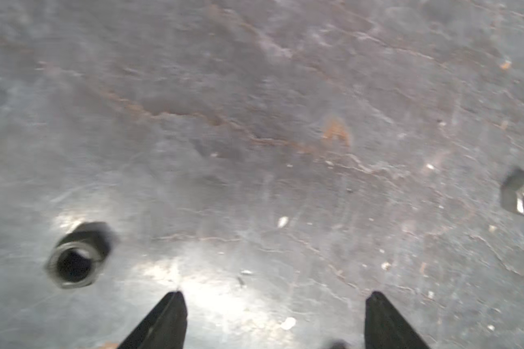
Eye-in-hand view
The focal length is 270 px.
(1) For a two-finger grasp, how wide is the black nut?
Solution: 21mm
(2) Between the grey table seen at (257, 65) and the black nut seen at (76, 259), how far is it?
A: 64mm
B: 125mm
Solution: B
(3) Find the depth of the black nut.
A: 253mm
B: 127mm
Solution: B
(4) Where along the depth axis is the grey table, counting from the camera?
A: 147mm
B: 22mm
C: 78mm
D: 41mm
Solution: A
